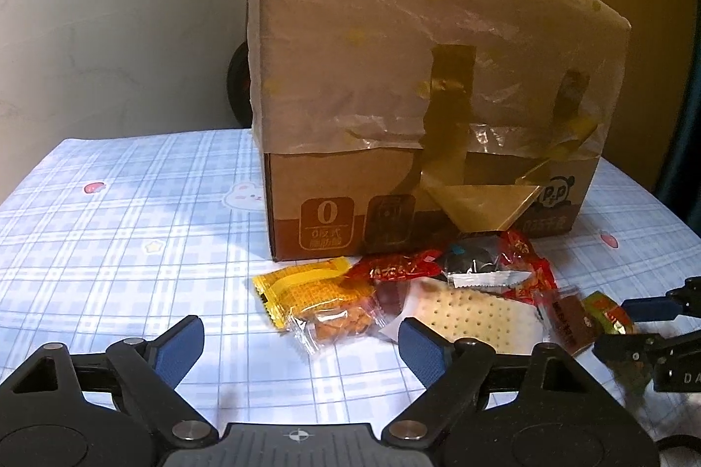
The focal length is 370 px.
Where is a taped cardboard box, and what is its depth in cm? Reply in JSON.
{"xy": [434, 91], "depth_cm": 18.3}
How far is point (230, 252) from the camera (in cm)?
26.3
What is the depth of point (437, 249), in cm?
26.0
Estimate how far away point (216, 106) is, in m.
1.178
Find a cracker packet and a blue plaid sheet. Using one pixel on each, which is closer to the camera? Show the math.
Cracker packet: pixel (313, 302), depth ~ 21.1 cm
Blue plaid sheet: pixel (119, 237), depth ~ 27.8 cm
Depths: 21.1 < 27.8
Answer: cracker packet
